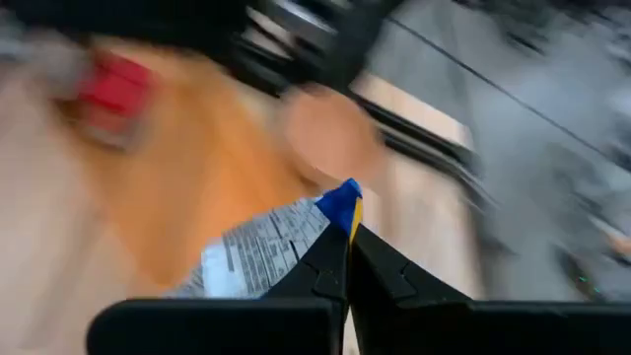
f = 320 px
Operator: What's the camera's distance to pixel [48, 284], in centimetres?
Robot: approximately 28.3 cm
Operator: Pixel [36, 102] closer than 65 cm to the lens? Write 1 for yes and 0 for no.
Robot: 1
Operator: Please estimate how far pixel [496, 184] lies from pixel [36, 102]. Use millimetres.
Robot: approximately 2863 mm
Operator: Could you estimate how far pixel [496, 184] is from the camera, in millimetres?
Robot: approximately 2589 mm
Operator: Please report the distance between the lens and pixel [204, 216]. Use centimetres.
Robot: approximately 37.8 cm
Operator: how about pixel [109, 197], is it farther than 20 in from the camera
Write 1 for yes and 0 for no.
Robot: 0
